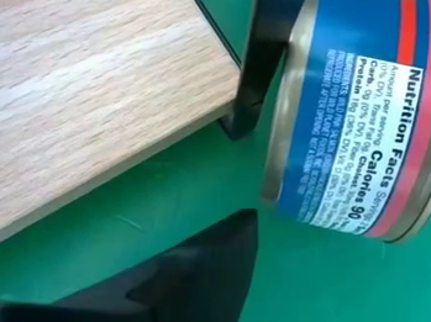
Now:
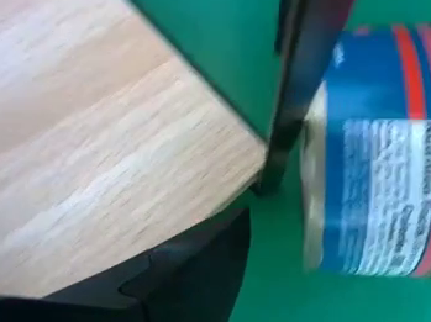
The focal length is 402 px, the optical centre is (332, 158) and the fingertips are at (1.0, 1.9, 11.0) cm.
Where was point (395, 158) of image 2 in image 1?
[374, 98]
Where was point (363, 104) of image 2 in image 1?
[351, 39]
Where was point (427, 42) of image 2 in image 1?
out of view
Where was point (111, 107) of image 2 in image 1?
[89, 0]
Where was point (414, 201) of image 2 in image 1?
[385, 148]
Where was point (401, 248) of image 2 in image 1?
[363, 197]
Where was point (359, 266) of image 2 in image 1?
[318, 210]
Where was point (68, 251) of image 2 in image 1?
[11, 138]
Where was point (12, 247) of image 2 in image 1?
out of view
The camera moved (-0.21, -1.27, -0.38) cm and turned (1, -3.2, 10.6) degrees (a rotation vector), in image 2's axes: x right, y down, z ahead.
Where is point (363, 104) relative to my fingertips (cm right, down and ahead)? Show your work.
Match in image 1: (351, 39)
Lens distortion: small
Corrected for the turn = (351, 39) rotated by (-1, 3.2, -10.6) degrees = (352, 43)
Shift in y = 43 - 104 = -61 px
Pixels from centre = 43 - 158 = -115 px
Depth = (focal length * move down - pixels from centre * move ahead) / shift = (402 * (-1.27) - (-115) * (-0.38)) / (-61) = (-510.54 - 43.7) / (-61) = -554.24 / (-61) = 9.1 cm
Right of the camera = (x - centre x) * depth / focal length = (363 - 332) * 9.1 / 402 = 0.7 cm
Down from the camera = (y - centre y) * depth / focal length = (104 - 158) * 9.1 / 402 = -1.2 cm
Offset = (right, down, depth) - fingertips = (0.7, -1.2, 9.1) - (1.0, 1.9, 11.0) = (-0.3, -3.1, -1.9) cm
Would closing now pinch that exact spot? no
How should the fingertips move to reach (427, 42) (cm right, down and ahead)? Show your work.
Match in image 1: out of view, so can't triangulate
Depth ≈ 10.7 cm
Right of the camera = (x - centre x) * depth / focal length = (427 - 332) * 10.7 / 402 = 2.5 cm
Down from the camera = (y - centre y) * depth / focal length = (42 - 158) * 10.7 / 402 = -3.1 cm
Offset = (right, down, depth) - fingertips = (2.5, -3.1, 10.7) - (1.0, 1.9, 11.0) = (1.5, -5.0, -0.3) cm
Would closing now pinch that exact spot? no
